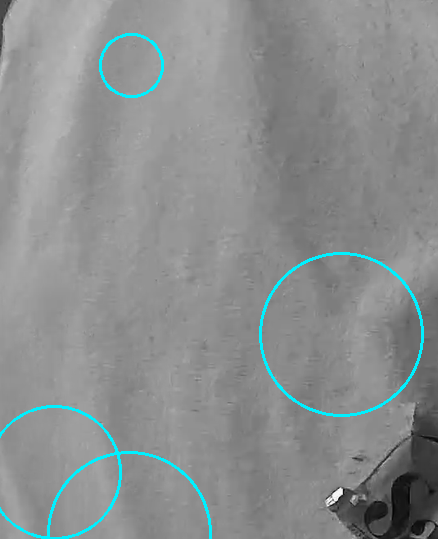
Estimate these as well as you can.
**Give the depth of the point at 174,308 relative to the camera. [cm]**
21.7

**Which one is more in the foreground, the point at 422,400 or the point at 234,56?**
point at 422,400

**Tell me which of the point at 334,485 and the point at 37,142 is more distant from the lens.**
point at 37,142

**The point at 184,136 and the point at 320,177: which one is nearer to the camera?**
point at 320,177

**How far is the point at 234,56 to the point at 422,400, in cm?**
16.2

